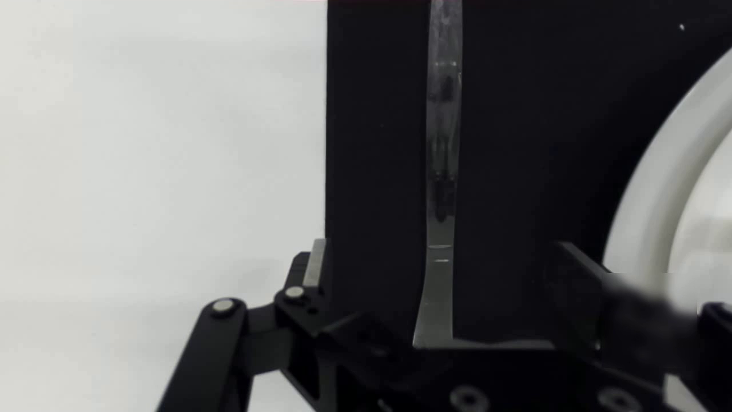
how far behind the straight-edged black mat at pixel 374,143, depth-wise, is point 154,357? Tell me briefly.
3.4cm, approximately.

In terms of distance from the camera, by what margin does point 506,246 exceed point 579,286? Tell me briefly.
Point 506,246 is farther by 6.1cm.

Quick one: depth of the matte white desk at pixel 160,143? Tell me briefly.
It's about 17.9cm away.

